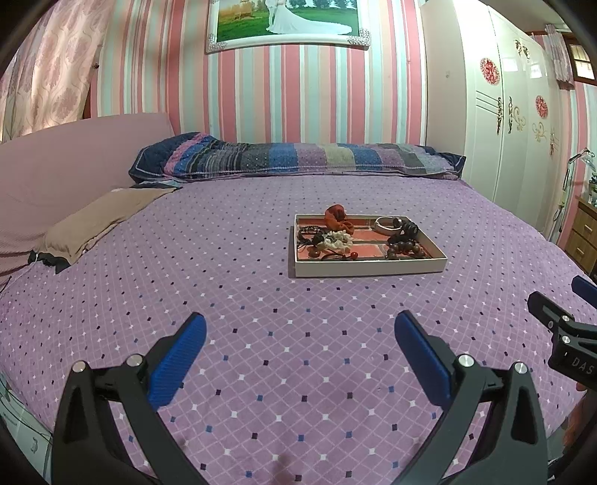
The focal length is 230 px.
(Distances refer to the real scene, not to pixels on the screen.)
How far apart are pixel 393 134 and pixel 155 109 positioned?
2092 mm

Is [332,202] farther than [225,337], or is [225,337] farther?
[332,202]

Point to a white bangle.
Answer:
(386,224)

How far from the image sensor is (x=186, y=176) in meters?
1.214

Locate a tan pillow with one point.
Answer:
(101, 220)

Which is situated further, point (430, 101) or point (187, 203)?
point (430, 101)

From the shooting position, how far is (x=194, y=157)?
1273mm

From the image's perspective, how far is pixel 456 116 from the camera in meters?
1.147

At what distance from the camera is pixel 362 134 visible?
5.573 feet

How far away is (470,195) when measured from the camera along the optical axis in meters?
0.979

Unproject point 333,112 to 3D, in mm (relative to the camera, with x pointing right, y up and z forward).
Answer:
(272, 1068, 1618)

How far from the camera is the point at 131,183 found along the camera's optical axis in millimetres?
1142

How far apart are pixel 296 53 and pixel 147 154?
1.367 m

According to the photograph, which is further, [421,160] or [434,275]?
[421,160]

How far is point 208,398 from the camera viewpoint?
21.5 cm

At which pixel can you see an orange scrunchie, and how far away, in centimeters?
(338,220), 58.7 centimeters

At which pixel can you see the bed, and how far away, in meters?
[261,317], 0.339 meters

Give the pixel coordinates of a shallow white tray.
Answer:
[368, 268]

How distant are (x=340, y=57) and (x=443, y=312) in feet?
6.348

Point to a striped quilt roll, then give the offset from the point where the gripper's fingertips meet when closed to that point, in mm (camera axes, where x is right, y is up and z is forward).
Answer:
[299, 159], offset (0, 510, 1085)

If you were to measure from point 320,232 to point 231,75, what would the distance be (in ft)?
5.662

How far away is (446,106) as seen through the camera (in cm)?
123.7

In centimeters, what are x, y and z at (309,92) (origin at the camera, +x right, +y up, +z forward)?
(8.3, 121.2, 154.3)
